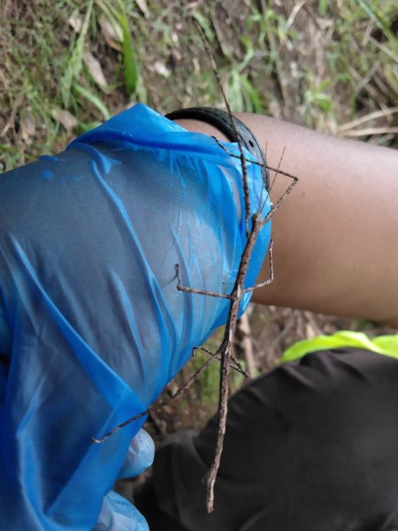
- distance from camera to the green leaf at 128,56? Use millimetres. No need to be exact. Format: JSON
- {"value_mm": 724}
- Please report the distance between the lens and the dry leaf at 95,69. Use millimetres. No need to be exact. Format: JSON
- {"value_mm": 721}
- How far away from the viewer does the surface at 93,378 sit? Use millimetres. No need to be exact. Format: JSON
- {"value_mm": 432}
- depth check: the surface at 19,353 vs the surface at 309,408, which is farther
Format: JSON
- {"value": "surface at 309,408"}
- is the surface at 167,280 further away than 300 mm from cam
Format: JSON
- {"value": true}
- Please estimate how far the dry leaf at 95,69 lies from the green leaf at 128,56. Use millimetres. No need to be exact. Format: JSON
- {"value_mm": 33}
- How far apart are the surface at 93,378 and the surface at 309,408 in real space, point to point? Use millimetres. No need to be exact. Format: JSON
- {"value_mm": 199}
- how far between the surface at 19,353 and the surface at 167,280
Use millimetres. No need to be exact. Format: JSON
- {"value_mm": 91}
